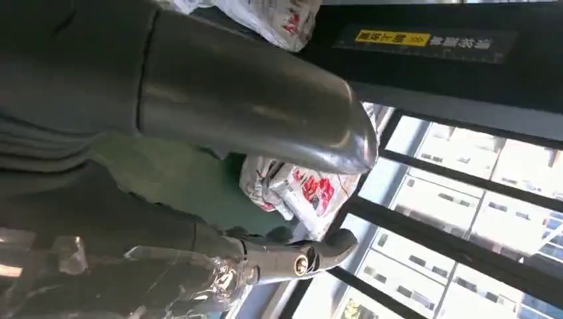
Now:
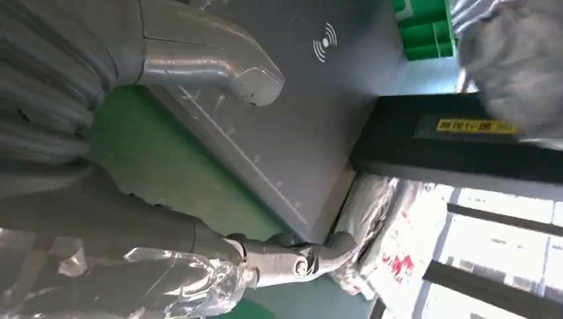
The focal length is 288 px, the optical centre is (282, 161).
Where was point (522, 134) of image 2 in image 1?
[431, 46]
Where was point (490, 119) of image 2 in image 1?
[407, 30]
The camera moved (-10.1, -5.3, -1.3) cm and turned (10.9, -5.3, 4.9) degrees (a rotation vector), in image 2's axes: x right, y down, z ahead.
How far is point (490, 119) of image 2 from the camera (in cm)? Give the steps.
Match in image 1: (407, 30)
Lens distortion: small
With the camera's turn undone = (407, 30) rotated by (-10.9, 5.3, -4.9) degrees = (421, 77)
Disparity in x = 421 − 490 = -69 px
Pixels from centre = 421 − 282 = 139 px
Depth = (focal length × move right − pixels from centre × move ahead) ÷ disparity = (288 × (-10.1) − 139 × (-1.3)) ÷ (-69) = (-2908.8 − (-180.7)) ÷ (-69) = -2728.1 ÷ (-69) = 39.5 cm
